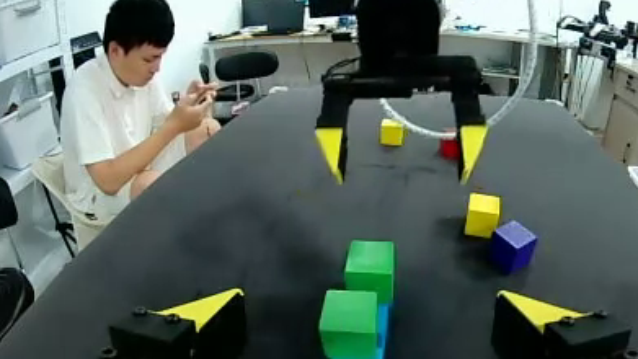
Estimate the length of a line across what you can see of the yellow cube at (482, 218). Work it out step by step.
True size ≈ 4.0 cm
Edge pixels: (479, 237), (486, 197)
Size in pixels = √((486 − 479)² + (237 − 197)²) = 41 px
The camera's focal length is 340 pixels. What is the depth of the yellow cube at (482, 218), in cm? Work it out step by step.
Depth = focal length × true size ÷ size in pixels = 340 × 4.0 ÷ 41 = 33.2 cm
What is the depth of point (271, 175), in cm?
44.0
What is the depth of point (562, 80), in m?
2.44
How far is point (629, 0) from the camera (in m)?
2.17
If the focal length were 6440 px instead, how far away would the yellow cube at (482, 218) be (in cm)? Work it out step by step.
Depth = focal length × true size ÷ size in pixels = 6440 × 4.0 ÷ 41 = 628.3 cm
